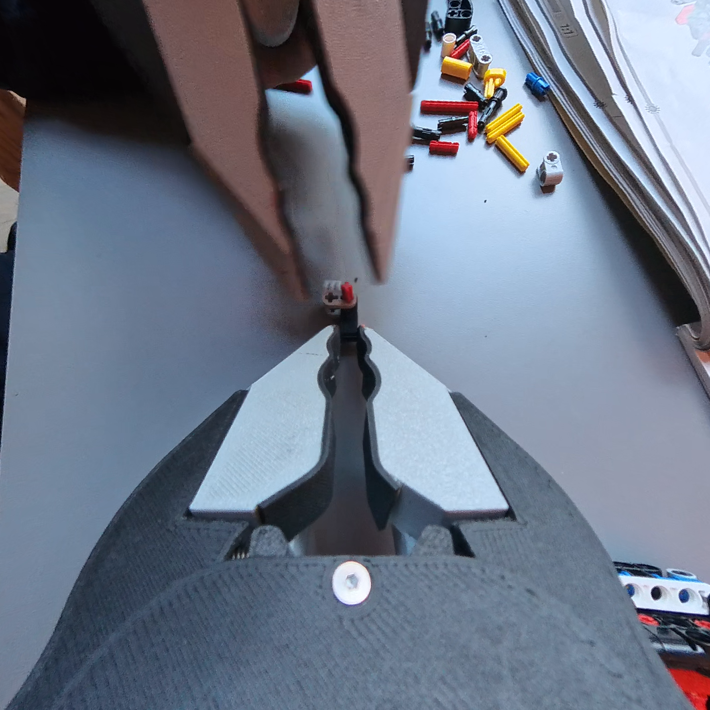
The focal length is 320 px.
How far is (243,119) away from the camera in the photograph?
0.101 meters

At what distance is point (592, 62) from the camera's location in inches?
6.86

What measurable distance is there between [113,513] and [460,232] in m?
0.214

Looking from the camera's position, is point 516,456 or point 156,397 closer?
point 516,456

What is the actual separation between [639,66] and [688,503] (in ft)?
0.643

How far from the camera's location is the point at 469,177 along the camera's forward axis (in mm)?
176

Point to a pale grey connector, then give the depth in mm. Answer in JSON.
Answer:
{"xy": [550, 168], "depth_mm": 163}

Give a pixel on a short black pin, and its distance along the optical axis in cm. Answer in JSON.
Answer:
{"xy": [348, 321], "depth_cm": 14.8}

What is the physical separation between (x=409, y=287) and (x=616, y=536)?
0.132 metres

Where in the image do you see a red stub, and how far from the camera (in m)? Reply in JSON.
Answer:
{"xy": [346, 290], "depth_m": 0.136}

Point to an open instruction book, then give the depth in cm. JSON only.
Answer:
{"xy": [632, 142], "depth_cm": 15.3}

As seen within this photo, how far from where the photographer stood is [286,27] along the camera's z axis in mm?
129

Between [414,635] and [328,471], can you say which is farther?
[328,471]

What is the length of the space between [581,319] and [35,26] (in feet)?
1.101

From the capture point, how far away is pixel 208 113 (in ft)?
0.324

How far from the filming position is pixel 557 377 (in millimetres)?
143

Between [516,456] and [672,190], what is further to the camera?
[672,190]

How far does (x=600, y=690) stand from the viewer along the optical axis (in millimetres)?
40

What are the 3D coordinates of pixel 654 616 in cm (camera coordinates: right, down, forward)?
(9.4, 8.2, 10.2)

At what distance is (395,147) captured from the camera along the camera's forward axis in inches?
4.38

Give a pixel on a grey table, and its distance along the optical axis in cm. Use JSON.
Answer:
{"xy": [507, 309], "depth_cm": 15.4}

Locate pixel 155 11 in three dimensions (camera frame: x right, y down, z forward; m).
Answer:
(-0.054, -0.092, 0.088)
